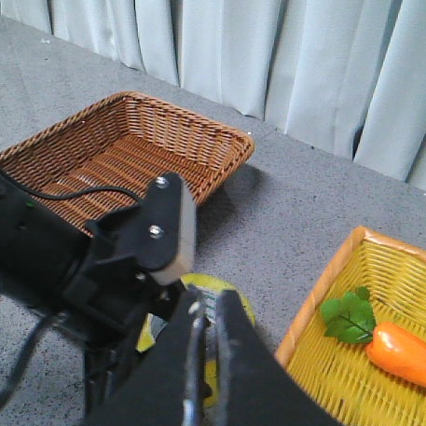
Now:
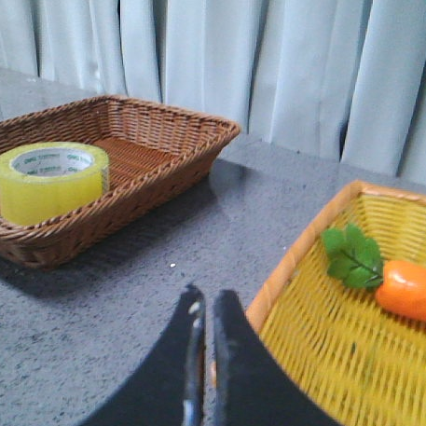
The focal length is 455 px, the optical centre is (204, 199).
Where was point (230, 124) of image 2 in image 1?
[245, 141]
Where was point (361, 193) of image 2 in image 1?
[363, 240]
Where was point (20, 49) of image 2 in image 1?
[31, 5]
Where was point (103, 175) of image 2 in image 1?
hidden
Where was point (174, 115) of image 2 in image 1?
[191, 121]
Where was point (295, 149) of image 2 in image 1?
[309, 144]
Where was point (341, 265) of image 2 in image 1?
[337, 325]
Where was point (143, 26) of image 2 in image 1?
[158, 4]
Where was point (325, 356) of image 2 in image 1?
hidden
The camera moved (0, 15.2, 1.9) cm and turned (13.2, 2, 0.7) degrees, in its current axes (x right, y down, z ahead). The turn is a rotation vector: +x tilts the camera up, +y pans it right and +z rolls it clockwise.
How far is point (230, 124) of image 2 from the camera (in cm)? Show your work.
Match in image 1: (245, 141)
Lens distortion: small
Without the rotation = (245, 141) rotated by (-13.2, -2, -0.7) degrees = (229, 246)
Disparity in y = 246 - 124 = 122 px
Pixels from centre = 246 - 199 = 47 px
Depth = (focal length * move down - pixels from centre * move ahead) / disparity = (455 * 15.2 - 47 * 1.9) / 122 = (6916 - 89.3) / 122 = 6826.7 / 122 = 56.0 cm
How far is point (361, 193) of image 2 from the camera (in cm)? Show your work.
Match in image 1: (363, 240)
Lens distortion: small
Without the rotation = (363, 240) rotated by (-13.2, -2, -0.7) degrees = (354, 347)
Disparity in y = 347 - 193 = 154 px
Pixels from centre = 347 - 199 = 148 px
Depth = (focal length * move down - pixels from centre * move ahead) / disparity = (455 * 15.2 - 148 * 1.9) / 154 = (6916 - 281.2) / 154 = 6634.8 / 154 = 43.1 cm
